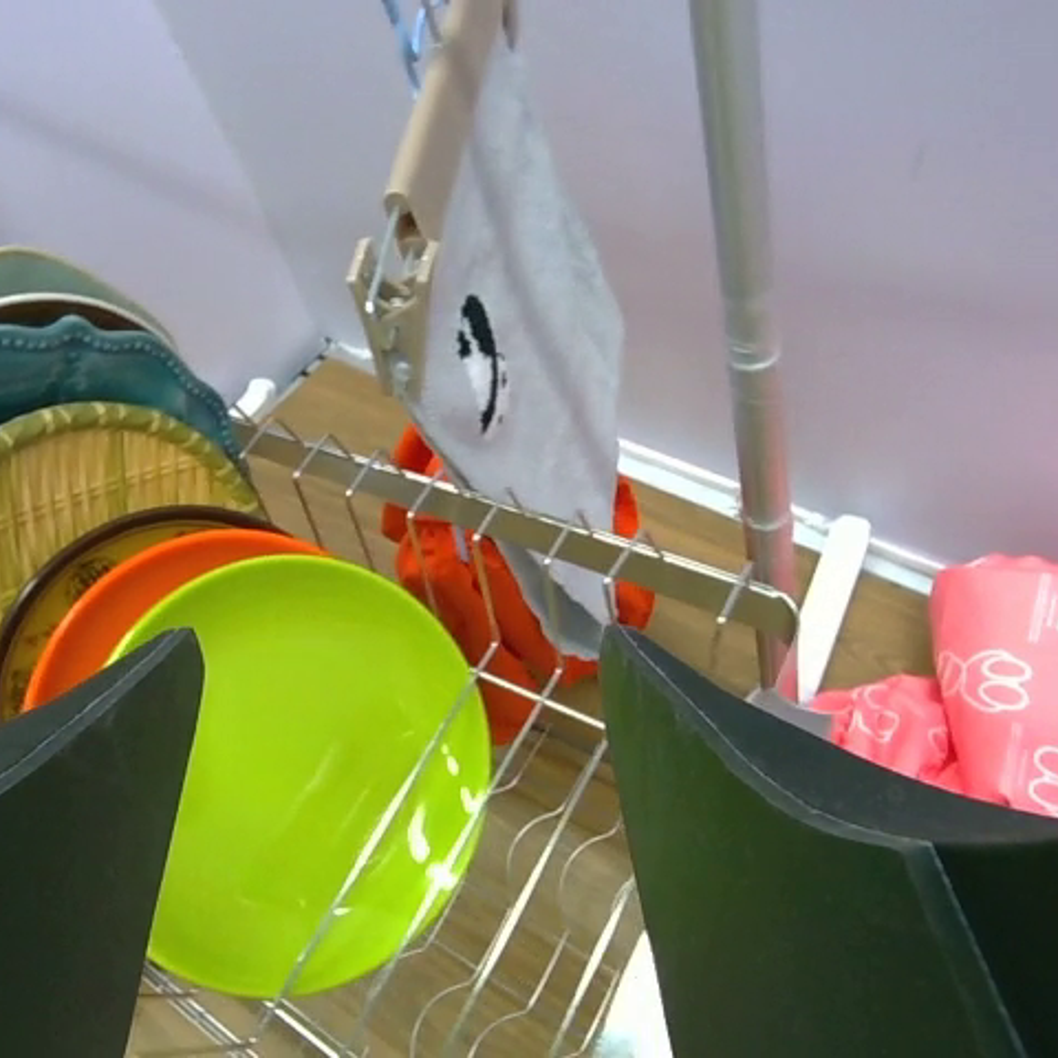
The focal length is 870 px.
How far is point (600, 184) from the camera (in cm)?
62.4
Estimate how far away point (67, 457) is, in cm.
30.4
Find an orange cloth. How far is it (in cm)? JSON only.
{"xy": [437, 574], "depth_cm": 42.6}
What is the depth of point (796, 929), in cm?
7.0
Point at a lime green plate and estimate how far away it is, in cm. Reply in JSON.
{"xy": [333, 677], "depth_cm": 32.8}
